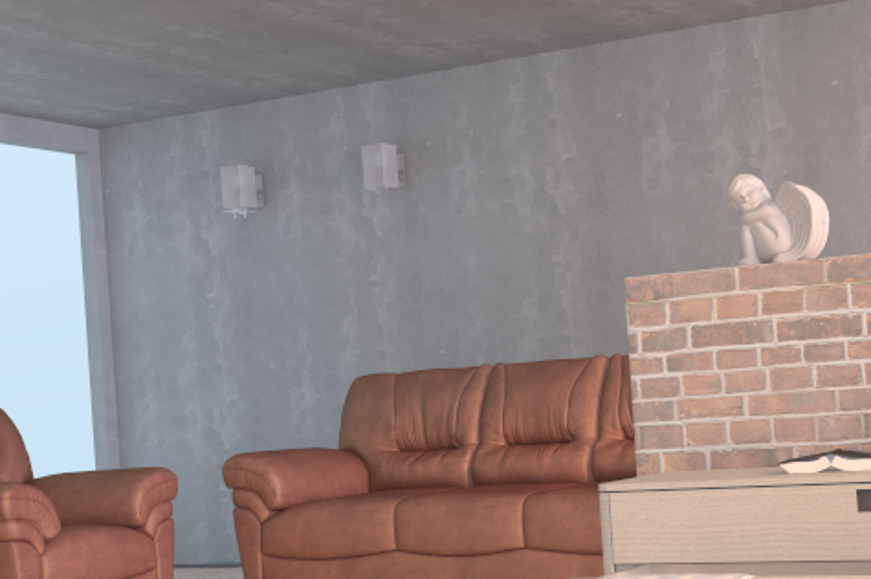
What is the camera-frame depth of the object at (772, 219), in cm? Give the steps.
Opposite edges: (731, 206), (826, 206)
Actual span parallel to the image plane ≈ 21.4 cm
Span in pixels = 826 − 731 = 95 px
Focal length ≈ 1630 px
Depth = focal length × actual span ÷ span in pixels = 1630 × 21.4 ÷ 95 = 367.2 cm
